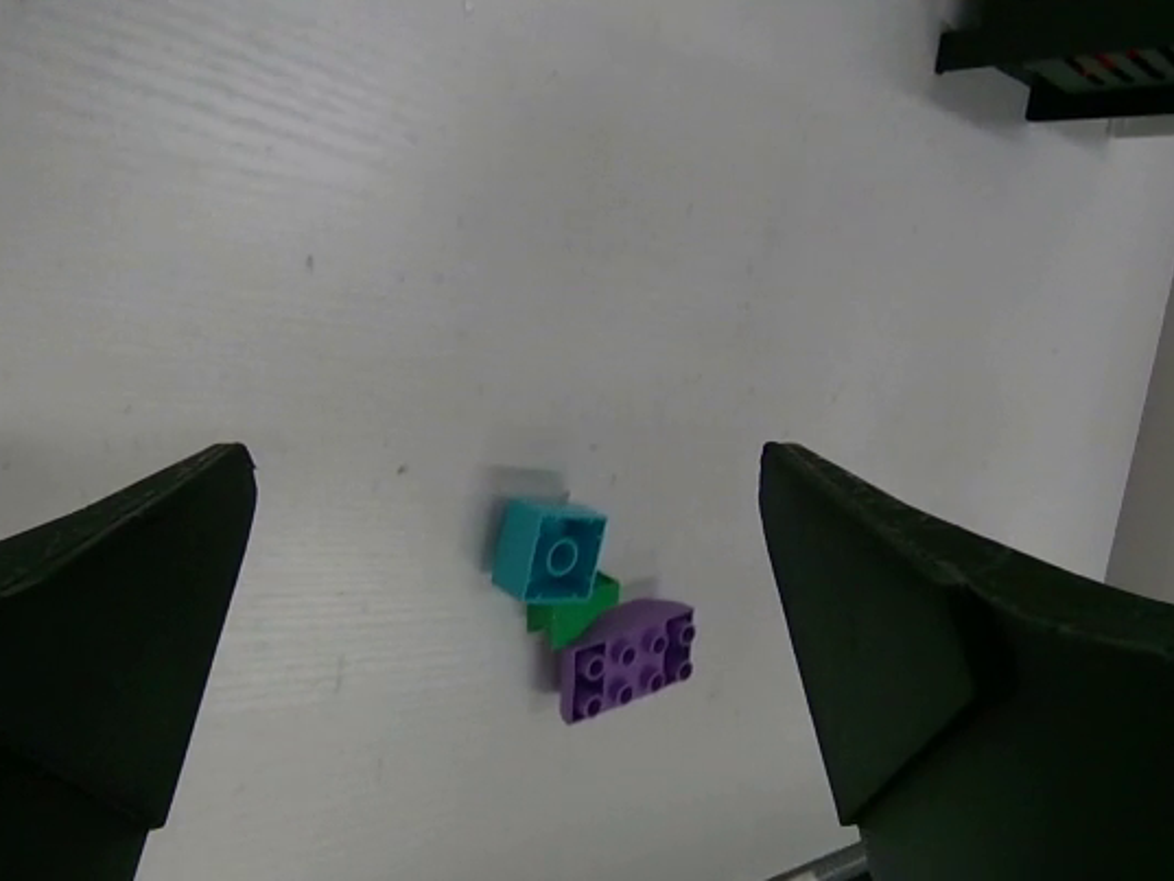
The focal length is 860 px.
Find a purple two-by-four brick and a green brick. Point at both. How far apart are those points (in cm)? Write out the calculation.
Purple two-by-four brick: at (637, 650), depth ≈ 33.2 cm
Green brick: at (562, 624), depth ≈ 31.2 cm
Offset across the image ≈ 3.4 cm
Depth offset = 33.2 - 31.2 = 2.0 cm
Total distance = √(offset across the image² + depth offset²) = √(3.4² + 2.0²) = 3.9 cm
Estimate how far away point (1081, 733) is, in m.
0.06
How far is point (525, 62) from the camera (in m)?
0.28
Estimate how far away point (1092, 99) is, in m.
0.45
